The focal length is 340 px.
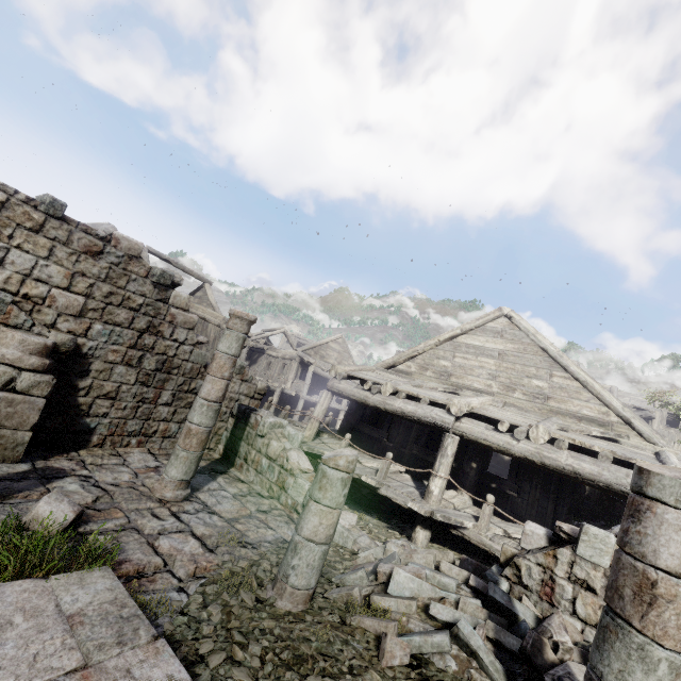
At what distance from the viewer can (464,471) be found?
32.5ft

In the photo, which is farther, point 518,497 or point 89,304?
point 518,497

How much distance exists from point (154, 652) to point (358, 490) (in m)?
9.55

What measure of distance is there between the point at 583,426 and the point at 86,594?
35.2 ft

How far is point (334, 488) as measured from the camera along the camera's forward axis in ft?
15.6

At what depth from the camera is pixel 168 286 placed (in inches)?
329

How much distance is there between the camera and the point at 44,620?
2.94 metres

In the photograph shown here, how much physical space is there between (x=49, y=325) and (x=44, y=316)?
0.19 metres

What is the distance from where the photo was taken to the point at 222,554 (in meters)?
5.46

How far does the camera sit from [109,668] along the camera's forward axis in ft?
8.94

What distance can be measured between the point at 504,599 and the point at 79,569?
221 inches

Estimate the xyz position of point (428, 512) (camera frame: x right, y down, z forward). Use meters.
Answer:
(1.98, 3.88, 7.69)

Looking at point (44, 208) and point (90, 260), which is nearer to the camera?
point (44, 208)

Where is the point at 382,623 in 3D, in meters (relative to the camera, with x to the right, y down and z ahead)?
(0.54, 3.61, 4.36)

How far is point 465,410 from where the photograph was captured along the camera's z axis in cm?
866

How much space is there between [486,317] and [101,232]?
1104cm

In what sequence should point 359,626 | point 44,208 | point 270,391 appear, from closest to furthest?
point 359,626 < point 44,208 < point 270,391

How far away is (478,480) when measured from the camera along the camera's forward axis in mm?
9836

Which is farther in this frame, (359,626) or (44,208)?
(44,208)

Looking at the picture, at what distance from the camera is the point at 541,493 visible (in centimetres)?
916

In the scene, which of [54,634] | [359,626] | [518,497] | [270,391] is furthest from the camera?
[270,391]

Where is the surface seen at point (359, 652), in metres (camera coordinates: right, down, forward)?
(0.22, 3.63, 3.95)

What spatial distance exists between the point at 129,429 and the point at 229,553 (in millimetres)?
4545
